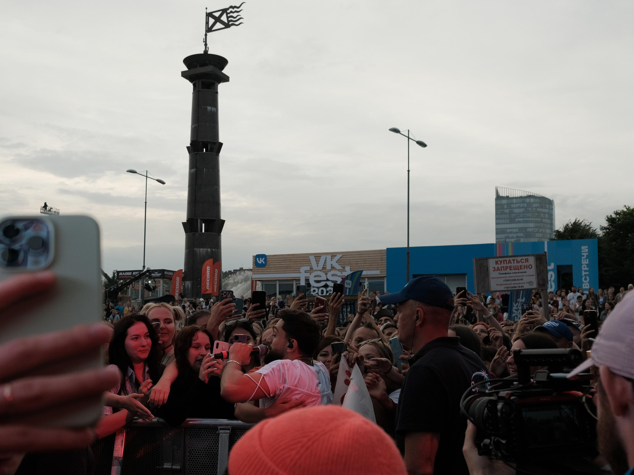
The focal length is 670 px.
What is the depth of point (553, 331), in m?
4.138
